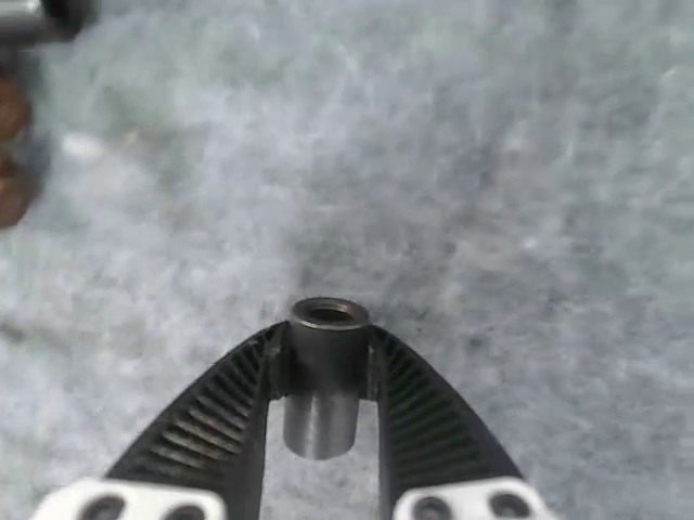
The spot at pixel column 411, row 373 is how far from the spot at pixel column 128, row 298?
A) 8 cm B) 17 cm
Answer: A
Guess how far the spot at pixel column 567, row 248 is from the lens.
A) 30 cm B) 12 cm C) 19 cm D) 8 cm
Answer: B
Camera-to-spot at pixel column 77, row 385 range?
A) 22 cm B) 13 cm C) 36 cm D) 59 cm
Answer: B
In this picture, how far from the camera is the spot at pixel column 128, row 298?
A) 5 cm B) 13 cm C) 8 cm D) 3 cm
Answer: B
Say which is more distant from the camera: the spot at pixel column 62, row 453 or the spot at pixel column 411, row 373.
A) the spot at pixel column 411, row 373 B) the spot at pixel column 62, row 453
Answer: B
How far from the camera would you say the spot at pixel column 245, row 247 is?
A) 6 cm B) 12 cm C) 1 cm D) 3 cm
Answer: B
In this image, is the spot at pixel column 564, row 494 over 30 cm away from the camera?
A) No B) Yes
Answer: A
